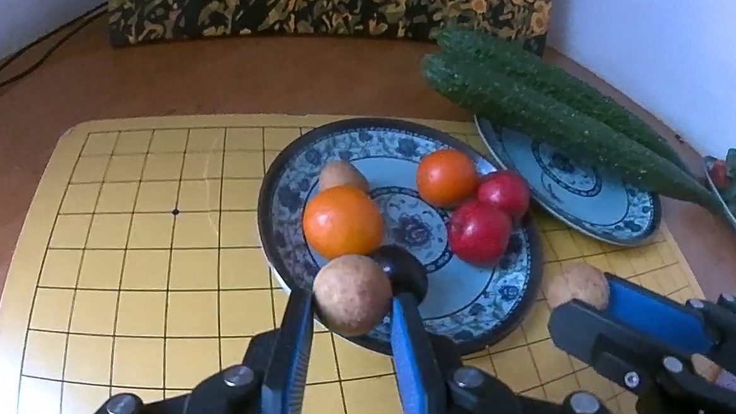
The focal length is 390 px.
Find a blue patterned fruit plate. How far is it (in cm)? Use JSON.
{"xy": [474, 306], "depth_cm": 17.2}
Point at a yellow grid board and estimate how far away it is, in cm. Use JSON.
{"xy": [123, 294], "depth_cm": 14.9}
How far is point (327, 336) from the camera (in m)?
0.157
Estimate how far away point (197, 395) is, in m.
0.069
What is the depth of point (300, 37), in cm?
34.1
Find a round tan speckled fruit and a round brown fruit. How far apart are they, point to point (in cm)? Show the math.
Round tan speckled fruit: pixel (351, 285), depth ≈ 11.3 cm
Round brown fruit: pixel (337, 174), depth ≈ 18.6 cm
Gap in the image plane ≈ 3.9 cm
Depth gap = 18.6 − 11.3 = 7.3 cm
Total distance = √(gap in the image plane² + depth gap²) = √(3.9² + 7.3²) = 8.3 cm
